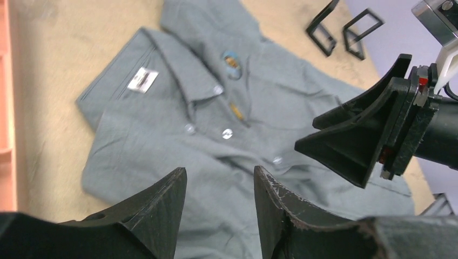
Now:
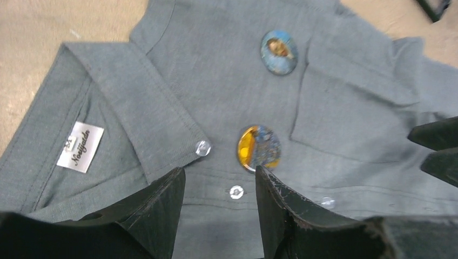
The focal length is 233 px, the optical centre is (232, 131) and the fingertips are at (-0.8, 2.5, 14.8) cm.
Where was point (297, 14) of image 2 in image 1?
[238, 41]
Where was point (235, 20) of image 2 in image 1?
[203, 43]
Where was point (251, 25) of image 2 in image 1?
[214, 47]
